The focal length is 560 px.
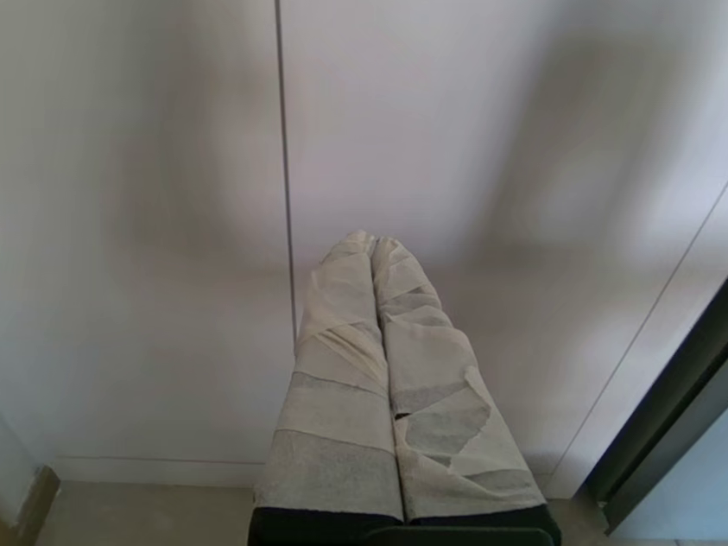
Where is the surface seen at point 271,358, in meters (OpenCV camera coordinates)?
(-0.131, 0.120, 0.786)

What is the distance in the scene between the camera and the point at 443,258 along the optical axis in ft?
2.193

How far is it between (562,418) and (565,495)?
29.7cm

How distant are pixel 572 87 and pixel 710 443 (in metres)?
0.593

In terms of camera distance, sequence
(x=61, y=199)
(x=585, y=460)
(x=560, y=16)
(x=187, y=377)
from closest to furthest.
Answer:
(x=560, y=16), (x=61, y=199), (x=187, y=377), (x=585, y=460)

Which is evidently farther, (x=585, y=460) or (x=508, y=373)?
(x=585, y=460)

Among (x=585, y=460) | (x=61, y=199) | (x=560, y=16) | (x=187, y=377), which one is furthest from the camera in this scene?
(x=585, y=460)

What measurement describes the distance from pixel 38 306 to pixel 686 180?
29.94 inches

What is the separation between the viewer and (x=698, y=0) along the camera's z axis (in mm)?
481

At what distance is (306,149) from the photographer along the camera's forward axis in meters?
0.557

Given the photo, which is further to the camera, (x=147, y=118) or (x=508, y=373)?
(x=508, y=373)

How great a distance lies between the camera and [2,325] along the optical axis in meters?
0.702

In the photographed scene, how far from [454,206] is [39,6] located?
0.427 meters

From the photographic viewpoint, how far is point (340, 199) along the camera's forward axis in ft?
1.976

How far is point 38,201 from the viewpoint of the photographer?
1.889 ft

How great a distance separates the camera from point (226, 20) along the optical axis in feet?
1.525

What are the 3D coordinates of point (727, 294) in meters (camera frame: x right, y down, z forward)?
(0.461, 0.027, 0.750)

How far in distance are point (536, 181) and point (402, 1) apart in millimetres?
235

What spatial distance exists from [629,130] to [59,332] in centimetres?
71.1

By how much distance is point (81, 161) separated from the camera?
1.796 ft

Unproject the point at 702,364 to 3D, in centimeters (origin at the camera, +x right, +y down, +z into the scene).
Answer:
(46.2, 12.5, 80.3)

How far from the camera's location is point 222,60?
48.8 centimetres
